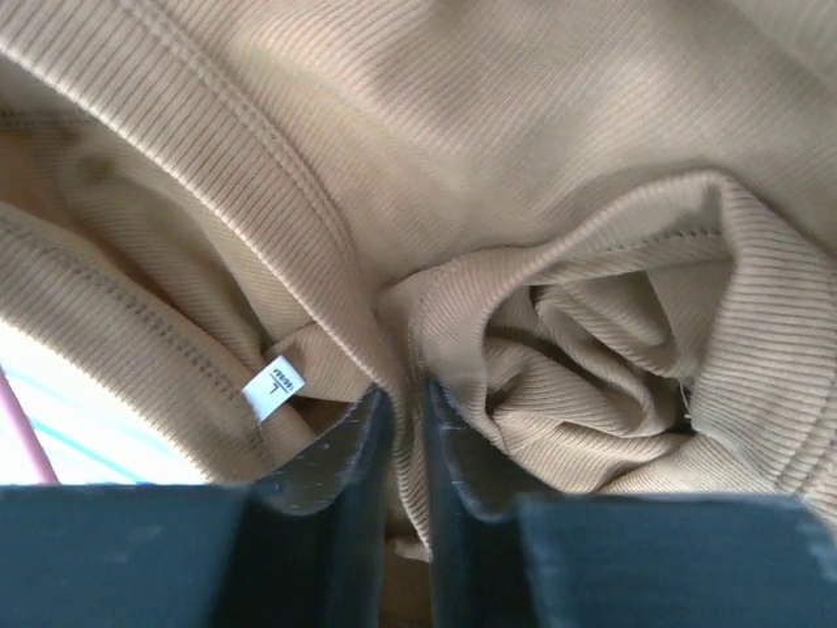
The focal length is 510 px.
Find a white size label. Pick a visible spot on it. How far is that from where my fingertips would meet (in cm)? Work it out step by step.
Where the fingertips would meet: pixel (405, 388), depth ≈ 14.9 cm
White size label: pixel (276, 385), depth ≈ 15.3 cm
Forward = object depth - fingertip depth = 15.3 - 14.9 = 0.4 cm
Right of the fingertips ≈ -3.9 cm
Down from the fingertips ≈ 0.0 cm
Straight-line distance = √(forward² + right² + down²) = √(0.4² + (-3.9)² + 0.0²) = 3.9 cm
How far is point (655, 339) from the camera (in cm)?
12.4
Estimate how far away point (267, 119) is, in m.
0.109
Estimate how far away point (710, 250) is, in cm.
10.4
